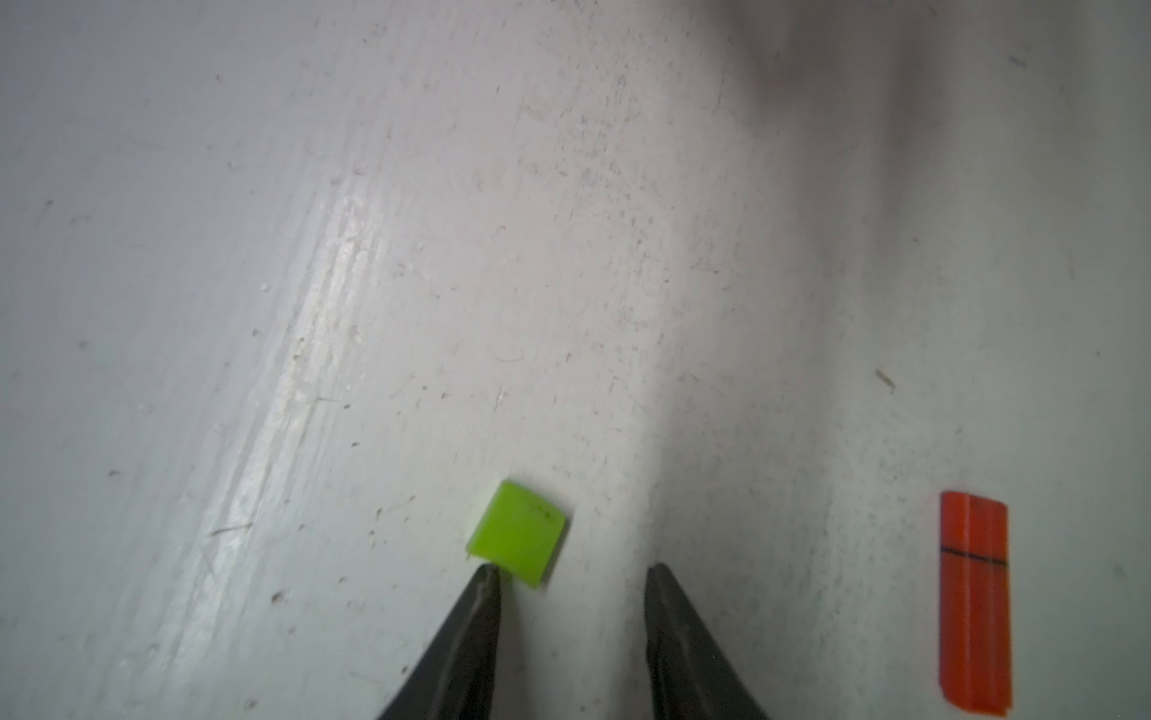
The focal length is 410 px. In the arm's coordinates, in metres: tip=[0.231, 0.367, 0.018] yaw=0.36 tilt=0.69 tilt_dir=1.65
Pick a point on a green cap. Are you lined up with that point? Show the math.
Green cap: pixel (517, 534)
Spot straight below the gripper: (567, 577)
Offset right in the picture ≈ -0.013 m
Offset up in the picture ≈ 0.011 m
Picture right, in the arm's axes = (cos(yaw), sin(yaw)) = (cos(0.36), sin(0.36)) = (0.936, 0.352)
Picture up, in the arm's axes = (-sin(yaw), cos(yaw)) = (-0.352, 0.936)
Move = offset right × picture right + offset up × picture up = -0.013 × (0.936, 0.352) + 0.011 × (-0.352, 0.936) = (-0.016, 0.006) m
Target = tip + move = (0.231, 0.367) + (-0.016, 0.006) = (0.215, 0.373) m
Distance to move = √((-0.016)² + 0.006²) = 0.017 m
Lined up (within 0.02 m)? 0.017 < 0.02, so yes
